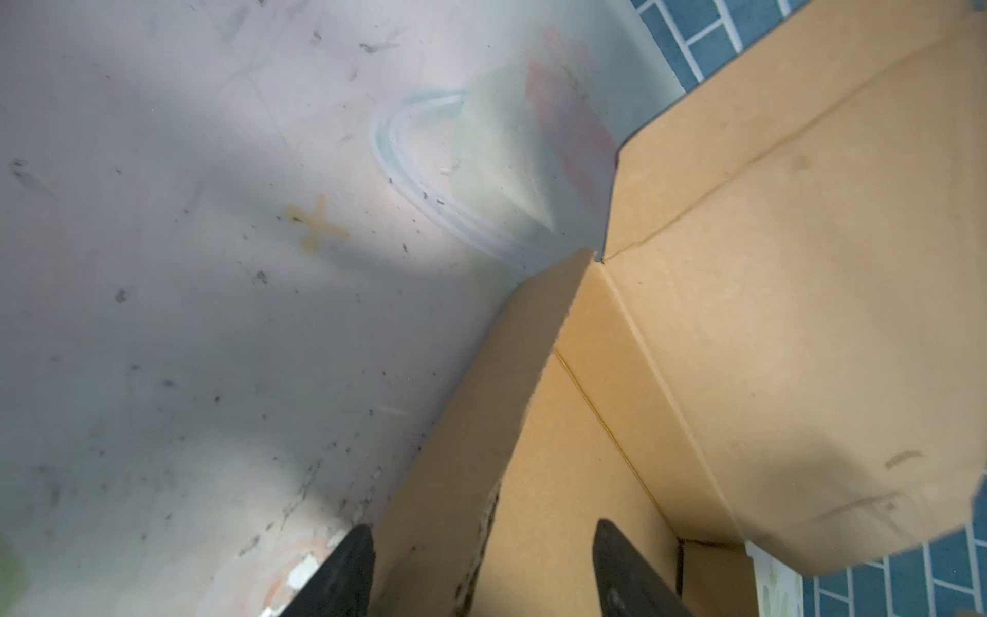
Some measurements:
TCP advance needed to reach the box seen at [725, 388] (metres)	0.099
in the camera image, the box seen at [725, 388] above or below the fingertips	above
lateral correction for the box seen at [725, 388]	right
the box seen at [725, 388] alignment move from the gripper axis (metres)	right 0.140, down 0.024
